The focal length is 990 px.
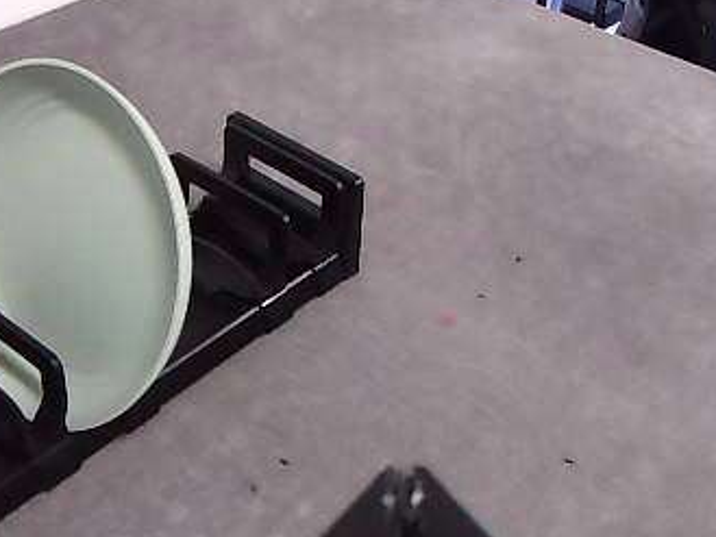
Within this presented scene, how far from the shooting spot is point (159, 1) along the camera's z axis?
985mm

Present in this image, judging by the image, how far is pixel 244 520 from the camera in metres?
0.528

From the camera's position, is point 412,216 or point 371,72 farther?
point 371,72

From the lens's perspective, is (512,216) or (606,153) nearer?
(512,216)

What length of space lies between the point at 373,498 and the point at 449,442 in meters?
0.464

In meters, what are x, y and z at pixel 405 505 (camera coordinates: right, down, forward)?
(0.006, 0.028, 0.116)

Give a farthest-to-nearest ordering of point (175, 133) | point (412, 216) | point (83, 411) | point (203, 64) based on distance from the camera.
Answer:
point (203, 64) → point (175, 133) → point (412, 216) → point (83, 411)

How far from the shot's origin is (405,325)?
65.0 centimetres

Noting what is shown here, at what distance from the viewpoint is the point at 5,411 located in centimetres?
54.8

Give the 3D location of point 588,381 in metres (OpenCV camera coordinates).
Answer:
(0.147, 0.072, 0.619)

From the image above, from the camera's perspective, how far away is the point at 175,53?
910 millimetres

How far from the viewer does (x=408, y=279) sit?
68.6 centimetres

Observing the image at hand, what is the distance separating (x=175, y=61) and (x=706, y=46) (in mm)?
941

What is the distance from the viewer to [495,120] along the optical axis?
0.852 m

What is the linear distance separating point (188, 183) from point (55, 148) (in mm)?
114

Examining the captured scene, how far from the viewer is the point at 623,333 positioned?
2.149 feet

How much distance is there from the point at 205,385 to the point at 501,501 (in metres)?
0.191

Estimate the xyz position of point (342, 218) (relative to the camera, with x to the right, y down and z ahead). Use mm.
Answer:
(-10, -33, 653)

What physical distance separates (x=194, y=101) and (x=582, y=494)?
482mm

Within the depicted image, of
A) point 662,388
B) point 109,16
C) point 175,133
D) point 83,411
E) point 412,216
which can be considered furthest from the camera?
point 109,16

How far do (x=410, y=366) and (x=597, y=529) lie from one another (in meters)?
0.155

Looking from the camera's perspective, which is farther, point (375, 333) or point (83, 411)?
point (375, 333)

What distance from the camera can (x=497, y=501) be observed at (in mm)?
544
